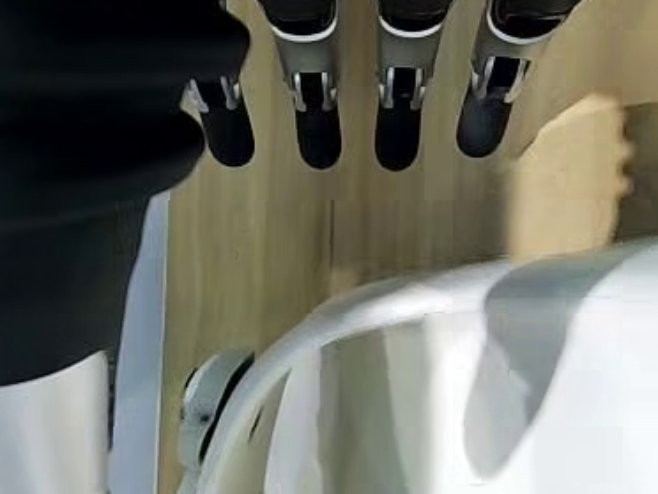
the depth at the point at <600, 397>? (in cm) Approximately 14.0 cm
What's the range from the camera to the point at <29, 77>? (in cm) Approximately 4.8 cm
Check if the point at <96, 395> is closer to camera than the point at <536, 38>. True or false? True
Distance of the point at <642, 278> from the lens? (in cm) Approximately 12.9 cm
